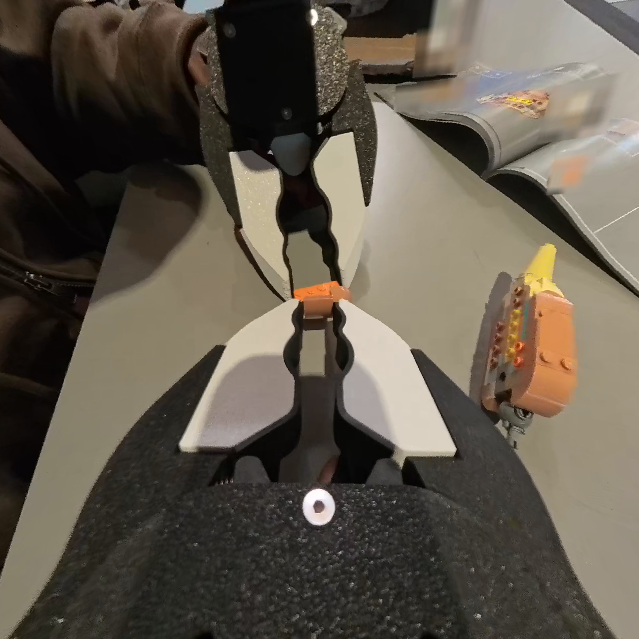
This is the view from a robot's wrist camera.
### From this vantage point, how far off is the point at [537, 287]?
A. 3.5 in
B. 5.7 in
B.

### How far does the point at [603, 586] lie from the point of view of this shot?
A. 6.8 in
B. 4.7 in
B.

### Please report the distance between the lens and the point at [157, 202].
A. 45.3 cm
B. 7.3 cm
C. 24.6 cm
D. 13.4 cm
C.

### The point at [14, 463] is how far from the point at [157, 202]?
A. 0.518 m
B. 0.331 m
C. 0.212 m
C.

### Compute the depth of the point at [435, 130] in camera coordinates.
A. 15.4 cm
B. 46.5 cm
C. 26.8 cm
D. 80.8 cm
C.

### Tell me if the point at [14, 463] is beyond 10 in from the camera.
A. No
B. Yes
A.

